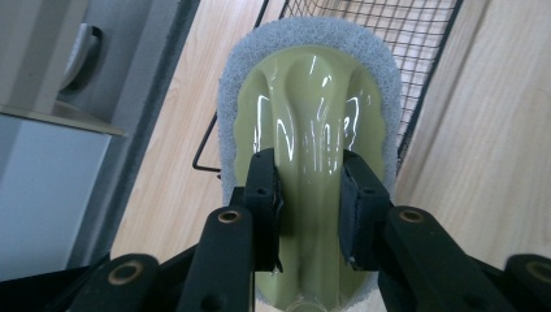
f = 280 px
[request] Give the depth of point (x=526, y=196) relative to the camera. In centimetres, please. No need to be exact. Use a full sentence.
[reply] Along the camera's viewing axis, point (x=526, y=196) is 23cm out.
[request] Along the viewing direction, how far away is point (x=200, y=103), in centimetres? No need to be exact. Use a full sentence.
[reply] In camera coordinates, point (x=200, y=103) has a depth of 40cm.
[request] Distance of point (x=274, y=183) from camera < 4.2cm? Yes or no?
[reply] no
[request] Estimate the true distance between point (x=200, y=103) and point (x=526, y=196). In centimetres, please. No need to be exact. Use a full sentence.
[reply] A straight line from point (x=200, y=103) to point (x=526, y=196) would be 38cm long.
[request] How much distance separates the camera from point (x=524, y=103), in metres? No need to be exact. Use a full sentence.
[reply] Point (x=524, y=103) appears at a camera distance of 0.24m.
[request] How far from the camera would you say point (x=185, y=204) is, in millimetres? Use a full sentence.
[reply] In camera coordinates, point (x=185, y=204) has a depth of 396mm.
